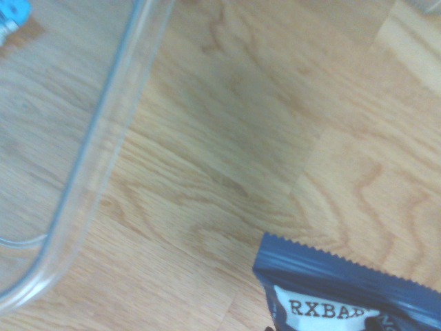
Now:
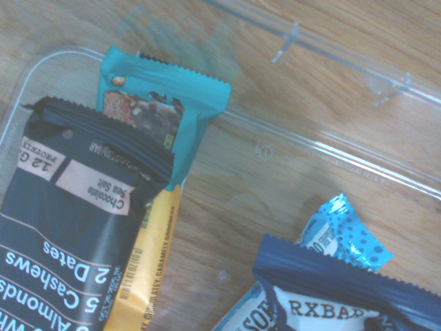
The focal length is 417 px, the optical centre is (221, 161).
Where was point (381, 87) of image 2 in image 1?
out of view
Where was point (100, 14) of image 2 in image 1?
out of view
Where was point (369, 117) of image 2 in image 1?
out of view
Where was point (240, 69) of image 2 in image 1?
out of view
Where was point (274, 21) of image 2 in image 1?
out of view
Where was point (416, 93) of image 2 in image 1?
out of view
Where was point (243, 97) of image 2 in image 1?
out of view
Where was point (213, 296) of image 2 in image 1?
out of view
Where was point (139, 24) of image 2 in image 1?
out of view
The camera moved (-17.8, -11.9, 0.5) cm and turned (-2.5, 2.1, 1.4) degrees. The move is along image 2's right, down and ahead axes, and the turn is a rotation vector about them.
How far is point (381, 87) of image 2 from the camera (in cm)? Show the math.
Match in image 1: out of view, so can't triangulate
Depth by eye ≈ 21.0 cm
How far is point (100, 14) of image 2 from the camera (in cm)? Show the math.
Match in image 1: out of view, so can't triangulate
Depth by eye ≈ 19.2 cm
